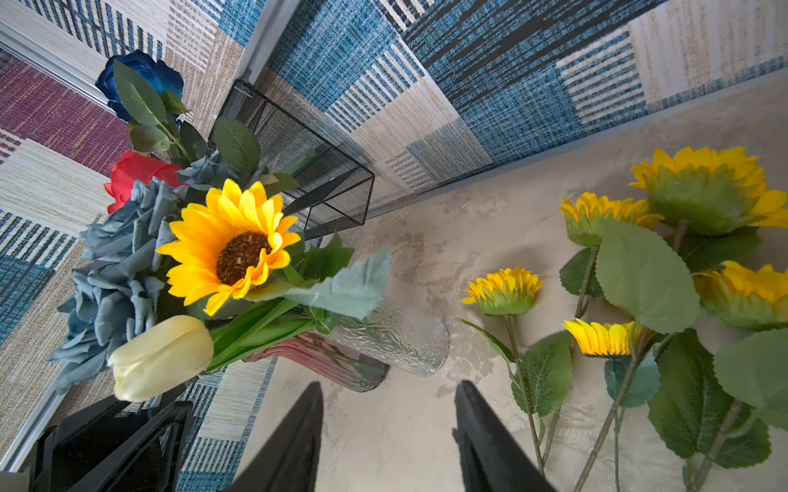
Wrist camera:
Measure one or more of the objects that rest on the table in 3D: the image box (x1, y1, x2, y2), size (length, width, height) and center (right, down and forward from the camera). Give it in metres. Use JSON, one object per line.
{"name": "clear glass vase", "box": [326, 301, 449, 377], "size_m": [0.074, 0.029, 0.165], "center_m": [0.014, 0.112, 0.363]}

